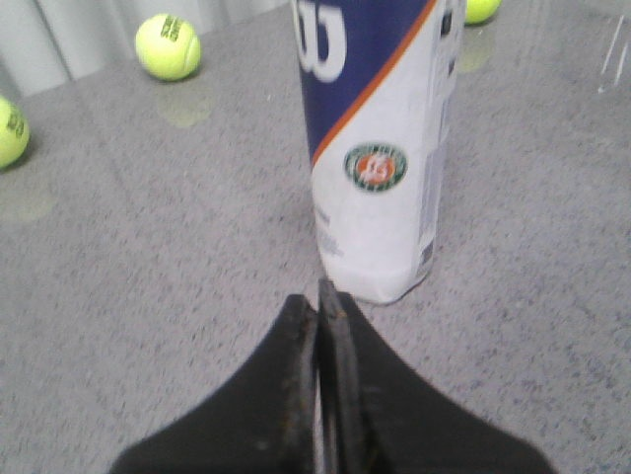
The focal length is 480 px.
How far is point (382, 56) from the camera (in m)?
0.186
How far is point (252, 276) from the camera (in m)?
0.329
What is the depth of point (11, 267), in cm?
35.5
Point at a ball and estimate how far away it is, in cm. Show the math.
Location: (168, 41)
Endpoints: (140, 61), (195, 33)
Apparent span = sqrt((195 - 140)^2 + (61 - 33)^2) = 62 px
Real span: about 6.6 cm
Distance from the camera = focal length * real span / apparent span = 480 * 6.6 / 62 = 51.1 cm
